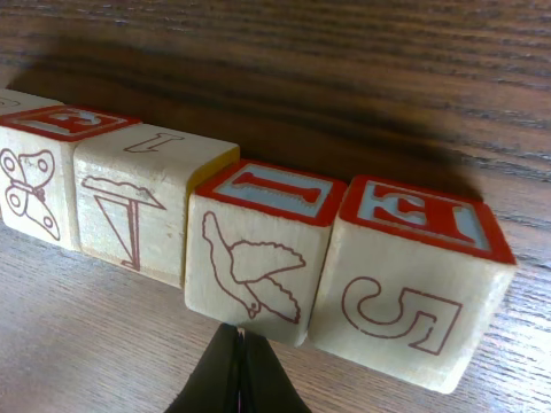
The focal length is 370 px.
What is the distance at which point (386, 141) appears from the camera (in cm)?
9.0

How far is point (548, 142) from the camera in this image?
0.081 meters

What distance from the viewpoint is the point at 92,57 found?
0.345ft

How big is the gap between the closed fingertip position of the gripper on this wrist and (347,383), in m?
0.047

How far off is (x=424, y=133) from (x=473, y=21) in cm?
2.3

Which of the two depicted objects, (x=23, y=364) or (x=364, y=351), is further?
(x=23, y=364)

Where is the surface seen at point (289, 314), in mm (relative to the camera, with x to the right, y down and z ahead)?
(3, 22, 78)

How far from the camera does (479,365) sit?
0.104 metres

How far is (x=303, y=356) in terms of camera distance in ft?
0.399

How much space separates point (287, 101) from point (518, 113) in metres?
0.049

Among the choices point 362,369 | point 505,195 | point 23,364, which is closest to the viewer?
point 505,195

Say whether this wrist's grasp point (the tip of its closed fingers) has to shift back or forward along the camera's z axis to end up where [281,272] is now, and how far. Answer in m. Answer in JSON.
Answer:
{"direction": "back", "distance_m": 0.020}

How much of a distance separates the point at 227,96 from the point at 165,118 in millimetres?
21

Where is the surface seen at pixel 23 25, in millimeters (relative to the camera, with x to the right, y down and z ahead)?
(-79, -57, 108)

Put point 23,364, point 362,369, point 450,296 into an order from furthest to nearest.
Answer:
point 23,364
point 362,369
point 450,296

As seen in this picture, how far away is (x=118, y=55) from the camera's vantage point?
0.336ft

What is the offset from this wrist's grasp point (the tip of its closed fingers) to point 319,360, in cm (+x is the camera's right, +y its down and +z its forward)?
(2.4, 1.5, 2.6)

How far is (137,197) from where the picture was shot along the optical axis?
0.080m

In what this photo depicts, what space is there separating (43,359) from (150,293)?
0.306ft

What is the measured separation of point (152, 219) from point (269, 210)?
27 mm

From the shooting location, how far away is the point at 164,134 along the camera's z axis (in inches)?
3.80

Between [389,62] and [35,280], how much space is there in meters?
0.161

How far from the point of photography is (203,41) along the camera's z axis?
94 mm

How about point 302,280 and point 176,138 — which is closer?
point 302,280

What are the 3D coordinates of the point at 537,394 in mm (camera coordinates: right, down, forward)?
(67, 48, 102)

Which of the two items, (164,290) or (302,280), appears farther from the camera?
(164,290)

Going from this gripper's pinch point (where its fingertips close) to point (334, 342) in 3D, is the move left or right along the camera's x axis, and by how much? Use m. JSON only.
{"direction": "right", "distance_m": 0.022}
